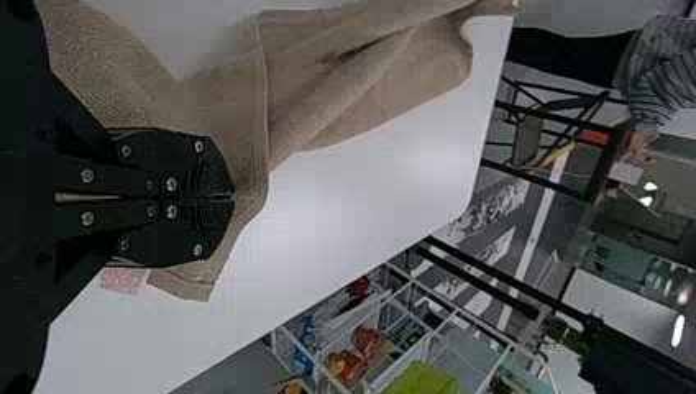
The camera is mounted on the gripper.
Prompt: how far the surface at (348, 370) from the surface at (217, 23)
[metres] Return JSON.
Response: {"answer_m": 1.504}

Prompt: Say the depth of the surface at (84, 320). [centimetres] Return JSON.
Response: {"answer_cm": 32.6}

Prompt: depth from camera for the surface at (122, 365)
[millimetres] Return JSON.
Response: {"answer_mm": 368}

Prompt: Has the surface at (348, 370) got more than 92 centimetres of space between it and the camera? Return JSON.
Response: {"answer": true}

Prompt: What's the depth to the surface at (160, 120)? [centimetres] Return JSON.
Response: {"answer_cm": 29.9}

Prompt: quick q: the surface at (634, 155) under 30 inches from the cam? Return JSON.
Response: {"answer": false}

